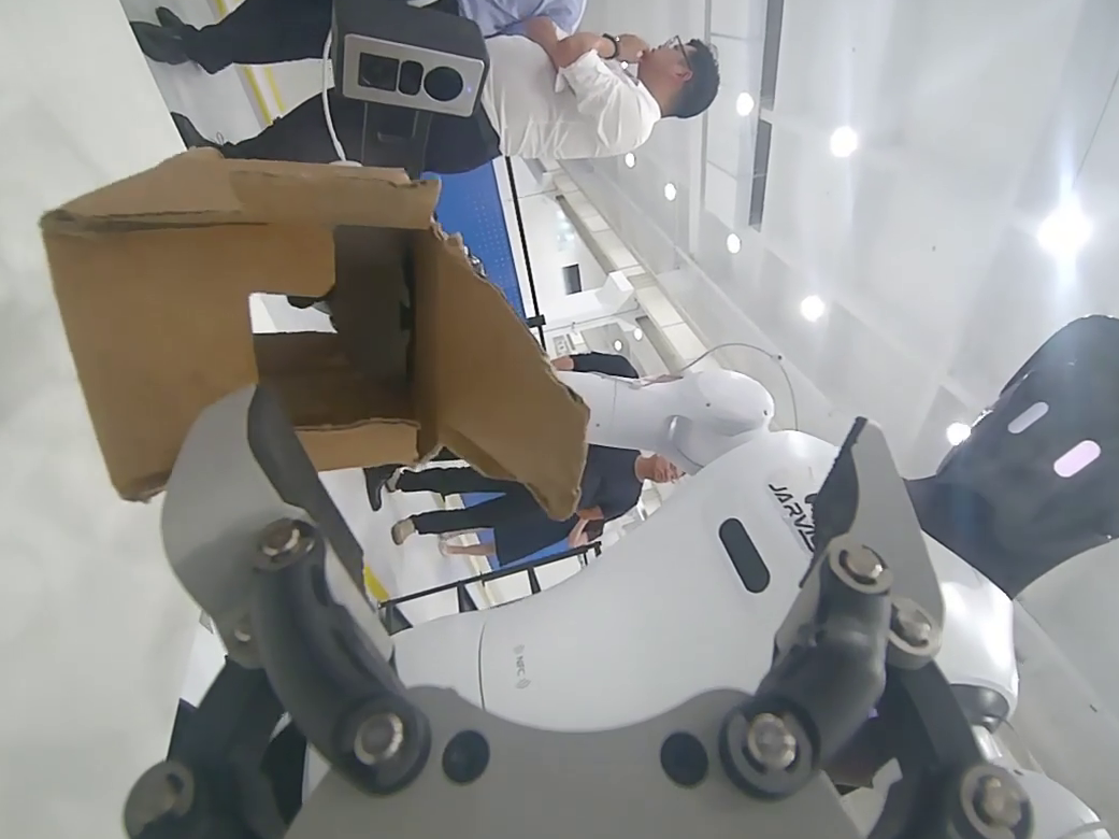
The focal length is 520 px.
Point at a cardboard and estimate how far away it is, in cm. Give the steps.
Position in the image: (159, 261)
Edge pixels: (64, 320), (533, 339)
Size in pixels = √((533 - 64)² + (339 - 320)²) = 469 px
Actual size ≈ 10.8 cm
Distance = focal length · actual size / size in pixels = 520 · 10.8 / 469 = 12.0 cm
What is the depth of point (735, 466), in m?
0.495
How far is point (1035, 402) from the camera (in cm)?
43.8
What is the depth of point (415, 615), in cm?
262.2
